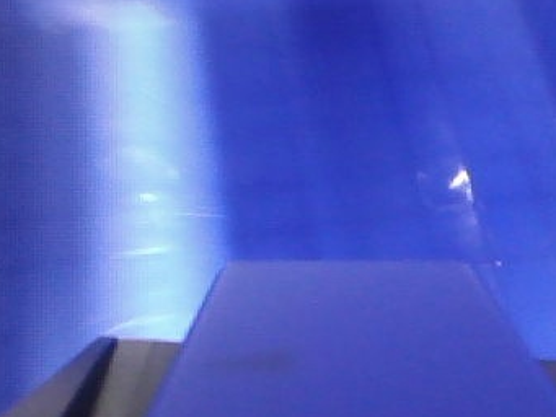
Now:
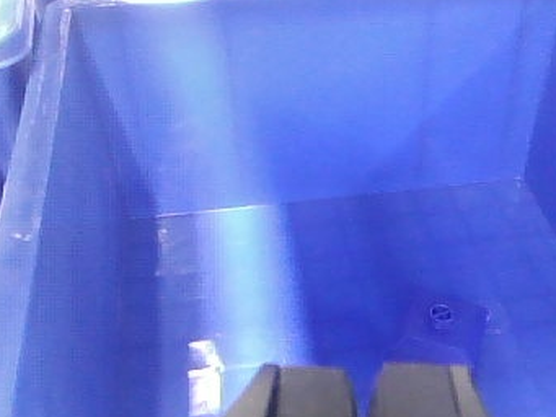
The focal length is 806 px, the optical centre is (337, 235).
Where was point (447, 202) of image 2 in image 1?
[412, 15]
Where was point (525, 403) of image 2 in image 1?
hidden
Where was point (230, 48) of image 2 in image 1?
out of view
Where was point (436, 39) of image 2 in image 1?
out of view
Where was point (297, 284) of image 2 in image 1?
[215, 135]
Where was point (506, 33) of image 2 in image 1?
out of view
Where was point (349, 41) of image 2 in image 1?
out of view
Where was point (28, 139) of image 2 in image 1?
out of view
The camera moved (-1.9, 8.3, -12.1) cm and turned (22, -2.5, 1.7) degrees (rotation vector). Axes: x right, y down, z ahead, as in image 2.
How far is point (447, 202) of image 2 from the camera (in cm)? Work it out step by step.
In image 1: (412, 15)
Lens distortion: small
Corrected for the turn = (412, 15) rotated by (-22, 2.5, -1.7) degrees = (443, 327)
Disparity in y = 327 - 202 = 125 px
Pixels from centre = 327 - 235 = 92 px
Depth = (focal length * move down - pixels from centre * move ahead) / disparity = (806 * 8.3 - 92 * (-12.1)) / 125 = (6689.8 - (-1113.2)) / 125 = 7803 / 125 = 62.4 cm
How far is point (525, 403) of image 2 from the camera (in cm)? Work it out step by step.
In image 1: hidden, so can't triangulate
Depth by eye ~ 47.6 cm
